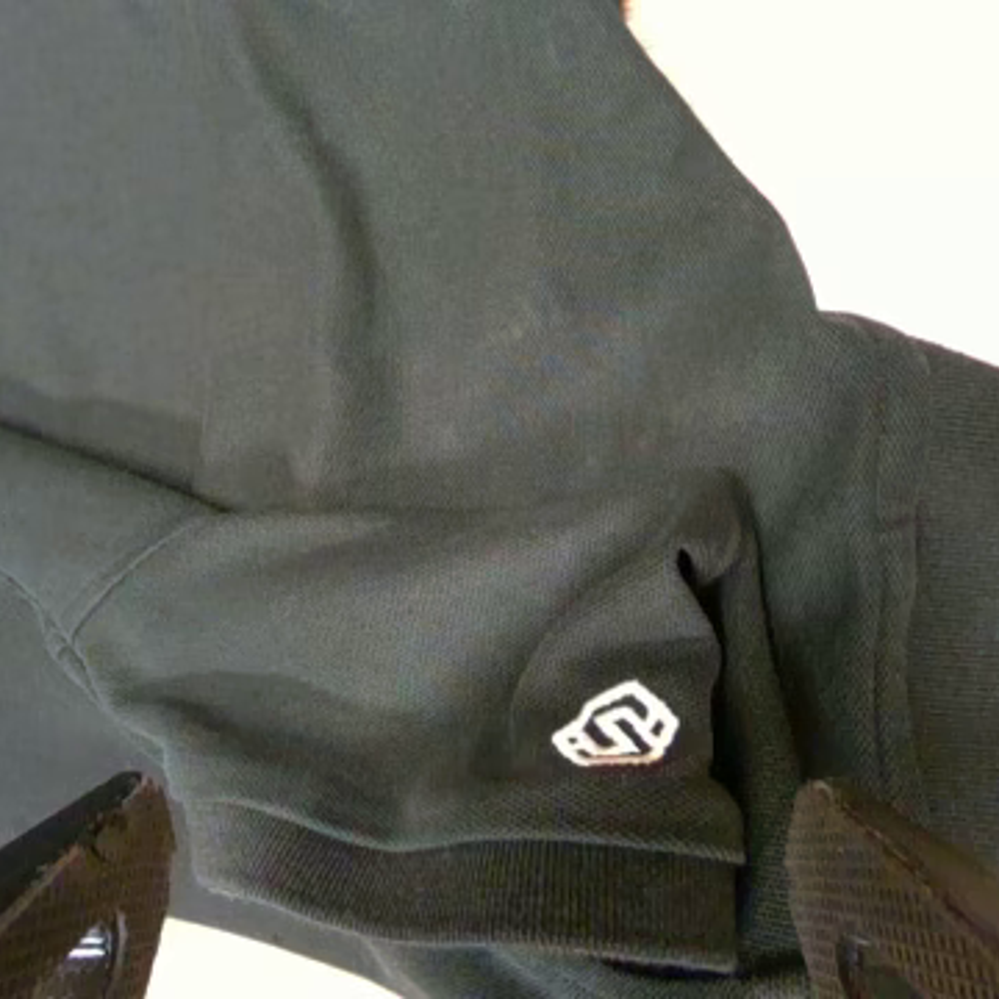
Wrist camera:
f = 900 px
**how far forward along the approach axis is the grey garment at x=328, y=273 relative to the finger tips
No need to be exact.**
15 centimetres ahead.

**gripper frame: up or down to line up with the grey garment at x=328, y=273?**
Go up.

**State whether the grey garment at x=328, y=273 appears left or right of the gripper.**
Easy: left.

